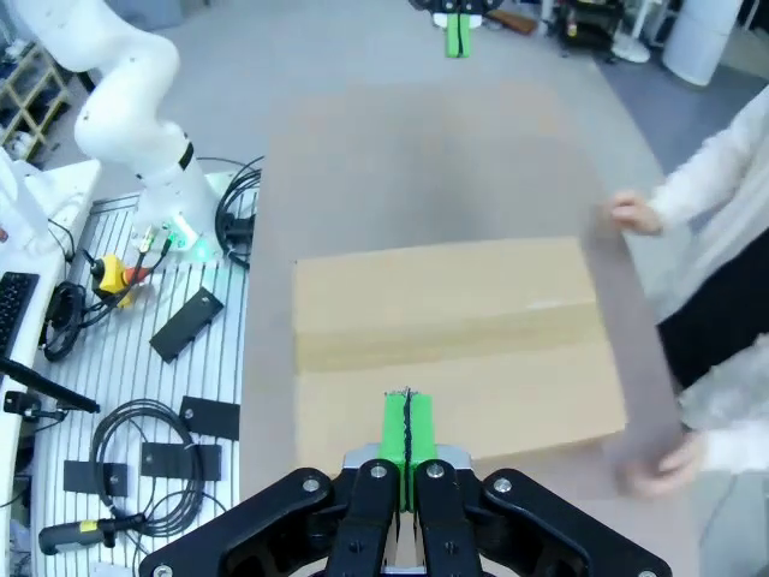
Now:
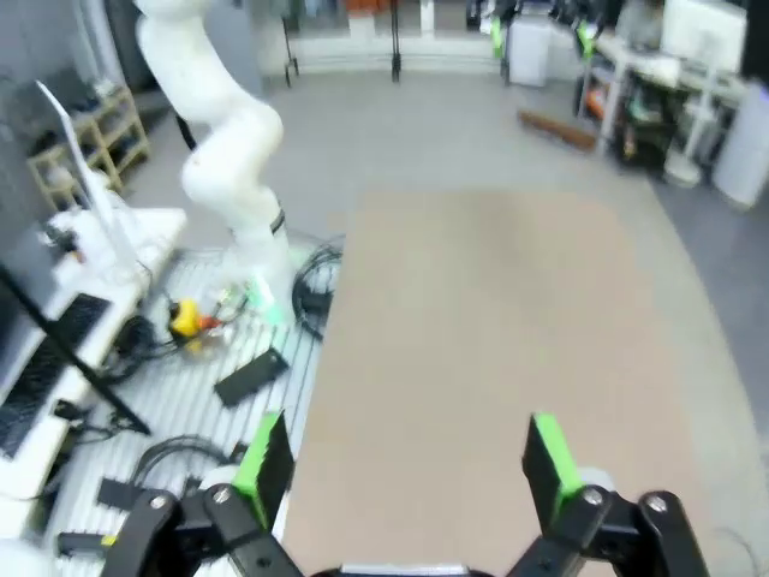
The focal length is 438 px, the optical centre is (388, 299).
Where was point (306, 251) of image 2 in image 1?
[228, 179]
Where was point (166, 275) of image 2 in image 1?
[88, 232]
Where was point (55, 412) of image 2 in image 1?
[6, 409]
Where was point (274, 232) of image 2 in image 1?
[185, 167]
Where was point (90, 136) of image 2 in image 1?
[9, 100]
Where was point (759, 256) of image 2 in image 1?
[716, 138]
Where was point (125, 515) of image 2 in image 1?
[94, 497]
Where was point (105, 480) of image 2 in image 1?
[68, 463]
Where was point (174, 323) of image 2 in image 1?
[100, 284]
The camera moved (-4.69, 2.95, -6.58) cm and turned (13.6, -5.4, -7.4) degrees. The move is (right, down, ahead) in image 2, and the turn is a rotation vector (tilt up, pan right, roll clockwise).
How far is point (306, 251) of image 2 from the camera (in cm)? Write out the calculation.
Same point in image 1: (228, 179)
Lens distortion: too large to triangulate
Depth ~ 103.2 cm
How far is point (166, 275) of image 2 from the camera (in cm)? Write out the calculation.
Same point in image 1: (88, 232)
Lens distortion: too large to triangulate
Depth ~ 101.8 cm
